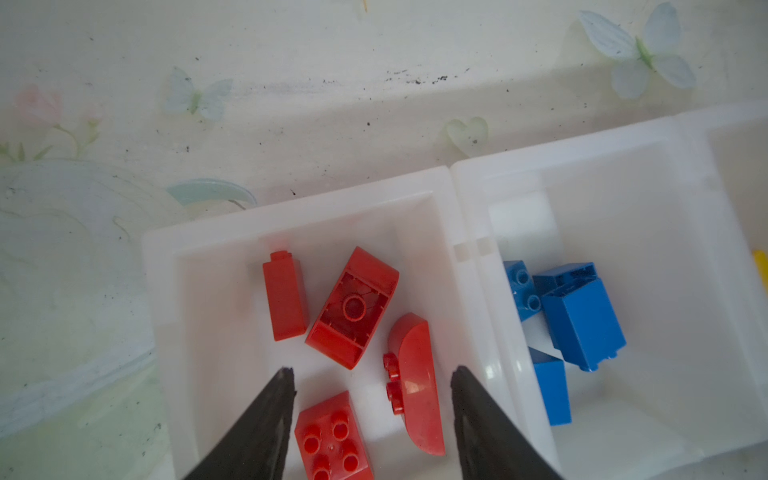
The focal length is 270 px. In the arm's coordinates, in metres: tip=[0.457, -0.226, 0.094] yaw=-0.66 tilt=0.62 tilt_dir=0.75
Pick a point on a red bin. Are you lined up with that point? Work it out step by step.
Red bin: at (299, 208)
Going straight down, the gripper lands at: (364, 344)
Error right in the picture ≈ -0.029 m
Error up in the picture ≈ 0.061 m
Picture right, in the arm's axes = (cos(yaw), sin(yaw)) = (cos(-0.66), sin(-0.66)) = (0.790, -0.613)
Picture up, in the arm's axes = (-sin(yaw), cos(yaw)) = (0.613, 0.790)
Move = error right * picture right + error up * picture up = -0.029 * (0.790, -0.613) + 0.061 * (0.613, 0.790) = (0.014, 0.066) m
New position = tip + move = (0.457, -0.226) + (0.014, 0.066) = (0.471, -0.160) m
Length of the move = sqrt(0.014^2 + 0.066^2) = 0.067 m
Lined up (within 0.02 m)? 0.067 >= 0.02, so no
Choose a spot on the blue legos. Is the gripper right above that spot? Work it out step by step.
Blue legos: at (582, 316)
Going straight down, the gripper lands at: (364, 344)
Error right in the picture ≈ 0.123 m
Error up in the picture ≈ 0.014 m
Picture right, in the arm's axes = (cos(yaw), sin(yaw)) = (cos(-0.66), sin(-0.66)) = (0.790, -0.613)
Picture up, in the arm's axes = (-sin(yaw), cos(yaw)) = (0.613, 0.790)
Move = error right * picture right + error up * picture up = 0.123 * (0.790, -0.613) + 0.014 * (0.613, 0.790) = (0.106, -0.064) m
New position = tip + move = (0.457, -0.226) + (0.106, -0.064) = (0.563, -0.290) m
Length of the move = sqrt(0.106^2 + (-0.064)^2) = 0.124 m
Lined up (within 0.02 m)? 0.124 >= 0.02, so no
